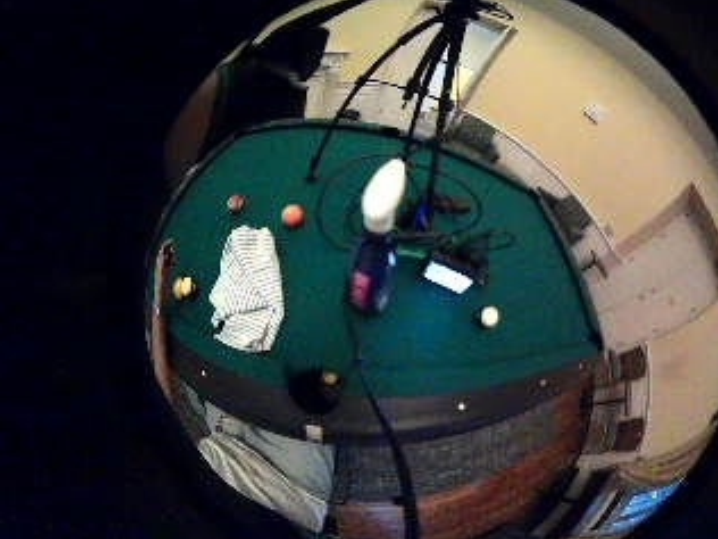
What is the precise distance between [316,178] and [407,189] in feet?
1.038

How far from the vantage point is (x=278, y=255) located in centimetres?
44.2

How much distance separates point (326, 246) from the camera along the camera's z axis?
1.512ft

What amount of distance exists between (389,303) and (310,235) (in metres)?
0.261

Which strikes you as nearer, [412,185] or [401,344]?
[401,344]

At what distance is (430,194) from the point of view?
435mm

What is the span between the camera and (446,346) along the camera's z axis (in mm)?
363

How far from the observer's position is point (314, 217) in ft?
1.643

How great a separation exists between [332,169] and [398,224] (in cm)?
32.4

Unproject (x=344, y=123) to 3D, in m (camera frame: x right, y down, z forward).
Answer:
(-0.139, -0.709, 0.759)

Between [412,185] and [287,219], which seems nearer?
[287,219]

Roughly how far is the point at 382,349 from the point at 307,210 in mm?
407

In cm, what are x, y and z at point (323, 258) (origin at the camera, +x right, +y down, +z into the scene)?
(-8.5, -2.6, 44.6)

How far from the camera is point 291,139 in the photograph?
2.320 feet

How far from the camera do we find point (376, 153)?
679mm

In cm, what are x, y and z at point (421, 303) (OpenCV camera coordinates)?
(14.2, 8.0, 40.8)

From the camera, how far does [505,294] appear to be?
0.424 metres

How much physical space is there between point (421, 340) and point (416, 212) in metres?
0.330

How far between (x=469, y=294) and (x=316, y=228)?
436 mm

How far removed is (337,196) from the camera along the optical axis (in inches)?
21.30

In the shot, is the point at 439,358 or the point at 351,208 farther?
the point at 351,208
